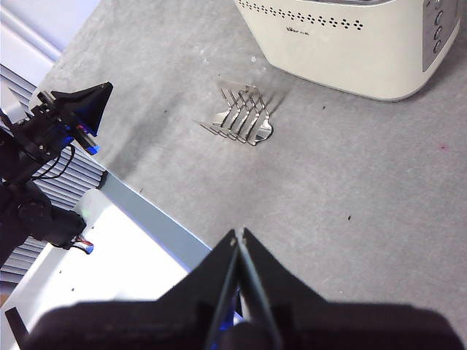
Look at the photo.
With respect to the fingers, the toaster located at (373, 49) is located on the right.
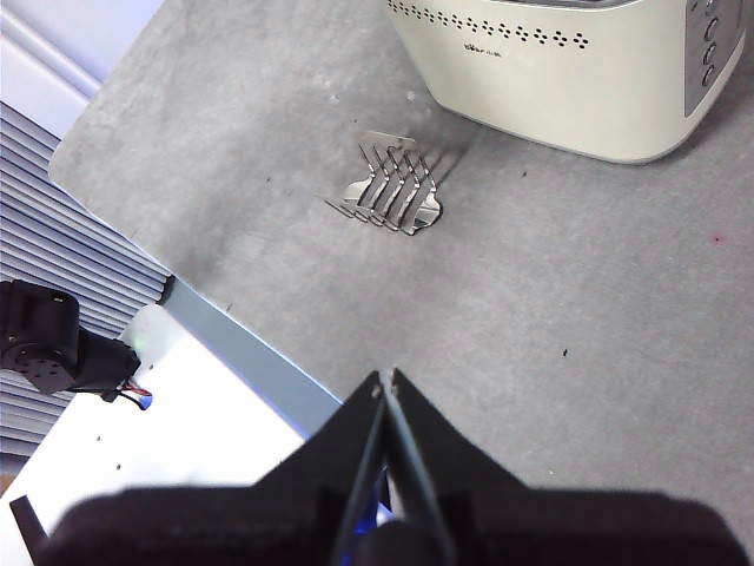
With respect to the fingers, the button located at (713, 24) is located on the right.
